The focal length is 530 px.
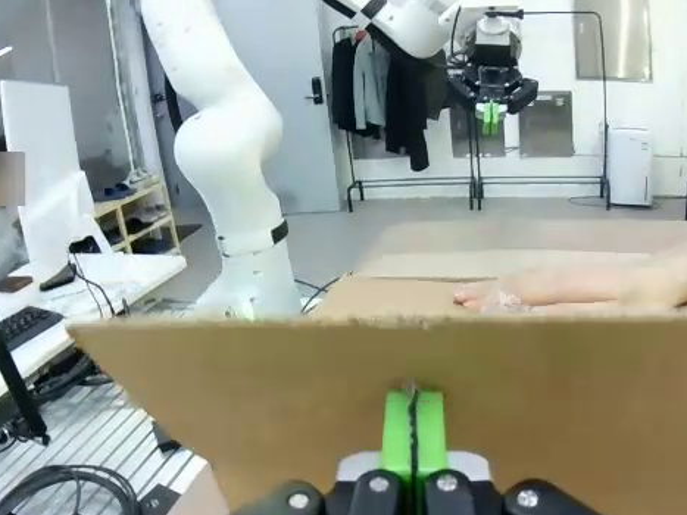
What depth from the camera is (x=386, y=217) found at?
12.868 feet

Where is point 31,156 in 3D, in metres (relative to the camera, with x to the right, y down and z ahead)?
(-0.599, -0.194, 0.872)

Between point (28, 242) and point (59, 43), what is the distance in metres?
2.653

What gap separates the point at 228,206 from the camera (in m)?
0.759

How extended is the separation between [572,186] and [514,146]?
0.560m

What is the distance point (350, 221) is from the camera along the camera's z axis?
393.7 cm

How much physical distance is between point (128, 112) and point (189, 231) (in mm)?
1183

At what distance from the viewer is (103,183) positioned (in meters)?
3.244

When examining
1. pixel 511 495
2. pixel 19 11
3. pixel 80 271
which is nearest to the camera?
pixel 511 495

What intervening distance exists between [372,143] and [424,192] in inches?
22.55

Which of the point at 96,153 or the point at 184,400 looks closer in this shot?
the point at 184,400

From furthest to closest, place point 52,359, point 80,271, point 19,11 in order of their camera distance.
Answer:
1. point 19,11
2. point 80,271
3. point 52,359

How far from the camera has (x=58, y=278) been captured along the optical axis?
1098 millimetres

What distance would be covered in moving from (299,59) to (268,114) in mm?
3370

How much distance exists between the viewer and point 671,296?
332mm

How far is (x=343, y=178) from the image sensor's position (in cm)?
424.6

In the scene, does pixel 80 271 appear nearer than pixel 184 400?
No

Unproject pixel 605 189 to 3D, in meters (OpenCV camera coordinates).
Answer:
(1.950, -0.525, 3.571)

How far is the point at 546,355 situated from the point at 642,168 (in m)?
3.928

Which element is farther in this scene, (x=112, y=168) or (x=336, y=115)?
(x=336, y=115)

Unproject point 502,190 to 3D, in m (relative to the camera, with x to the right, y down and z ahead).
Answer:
(1.240, -0.531, 3.968)

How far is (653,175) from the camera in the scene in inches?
140.63

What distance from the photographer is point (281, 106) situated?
4.045 metres
